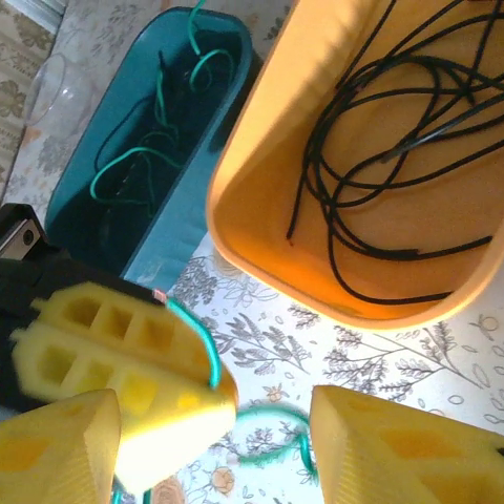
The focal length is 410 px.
In the gripper's own coordinates, how far up or down is the orange bin seen at column 485, row 198 from its approach axis? Give it in cm.
=> up 0.7 cm
how much distance between gripper fingers and the teal bin seen at column 145, row 244
Give it in cm.
=> roughly 20.5 cm
Sideways distance, fingertips to the orange bin seen at column 485, row 198? Give it in cm.
=> right 14.4 cm
From the tips of the fingers, how far forward along the approach axis is the orange bin seen at column 485, row 198? Give it in cm.
=> roughly 13.4 cm
